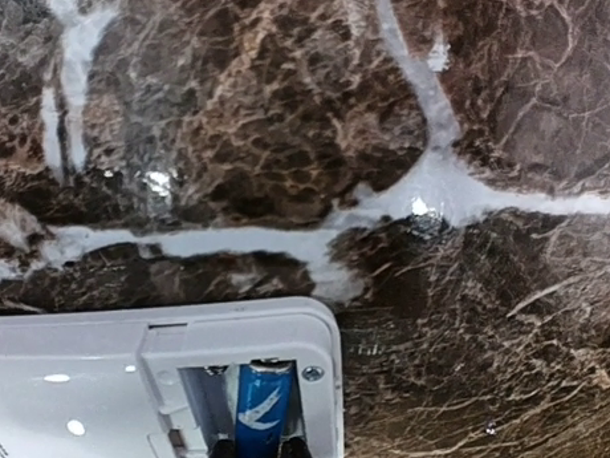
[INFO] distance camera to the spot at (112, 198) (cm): 8
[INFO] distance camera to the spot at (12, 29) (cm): 6
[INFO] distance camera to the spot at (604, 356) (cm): 10
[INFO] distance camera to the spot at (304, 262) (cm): 8
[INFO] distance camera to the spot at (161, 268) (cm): 8
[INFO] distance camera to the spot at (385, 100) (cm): 7
